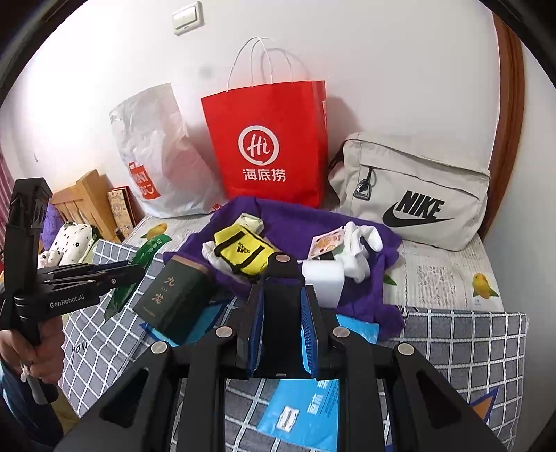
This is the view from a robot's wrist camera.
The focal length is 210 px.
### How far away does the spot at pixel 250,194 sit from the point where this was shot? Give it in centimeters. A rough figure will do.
Roughly 48 centimeters.

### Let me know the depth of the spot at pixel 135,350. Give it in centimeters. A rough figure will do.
Estimated at 25 centimeters.

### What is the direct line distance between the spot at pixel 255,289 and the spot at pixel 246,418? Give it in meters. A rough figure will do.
About 0.21 meters, straight-line.

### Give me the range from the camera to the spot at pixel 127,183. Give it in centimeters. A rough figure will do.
Roughly 71 centimeters.

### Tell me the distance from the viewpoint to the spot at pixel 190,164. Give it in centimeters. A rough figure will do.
43 centimeters.

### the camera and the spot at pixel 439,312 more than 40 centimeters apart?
no

